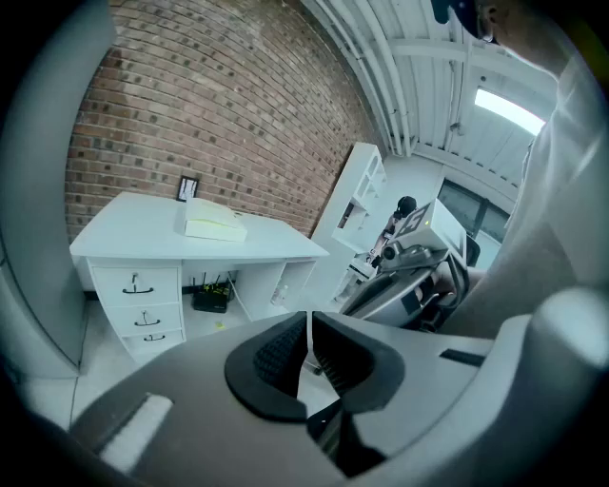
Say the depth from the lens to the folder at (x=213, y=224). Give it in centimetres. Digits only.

47.9

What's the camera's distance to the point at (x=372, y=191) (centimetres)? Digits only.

187.2

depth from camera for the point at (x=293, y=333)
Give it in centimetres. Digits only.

8.5

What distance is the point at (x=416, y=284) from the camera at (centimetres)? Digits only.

11.0

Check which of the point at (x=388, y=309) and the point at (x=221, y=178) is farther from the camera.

point at (x=221, y=178)

